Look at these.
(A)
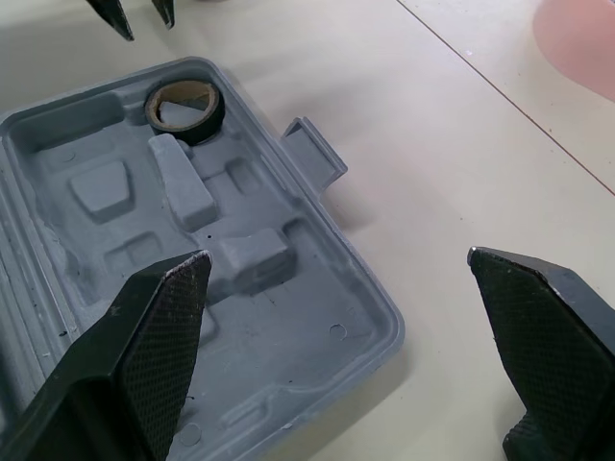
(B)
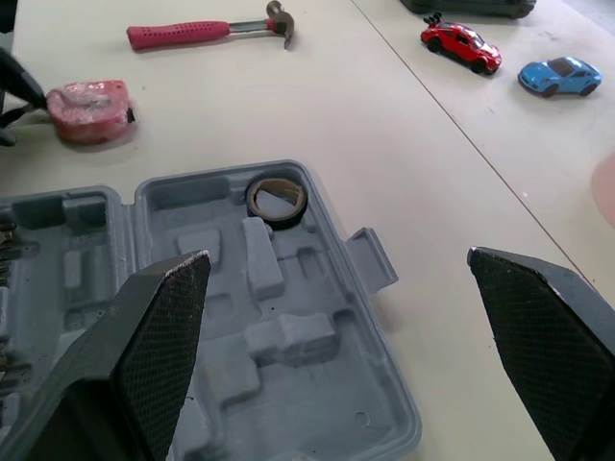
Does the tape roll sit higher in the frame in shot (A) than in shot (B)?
Yes.
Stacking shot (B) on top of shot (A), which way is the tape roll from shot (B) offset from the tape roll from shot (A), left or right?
Right.
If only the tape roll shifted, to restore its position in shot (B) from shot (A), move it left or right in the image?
Right.
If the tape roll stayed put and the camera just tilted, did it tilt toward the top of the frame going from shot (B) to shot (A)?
No.
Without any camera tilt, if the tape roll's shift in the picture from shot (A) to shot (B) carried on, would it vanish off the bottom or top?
Bottom.
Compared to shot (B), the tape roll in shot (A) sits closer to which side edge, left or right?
Left.
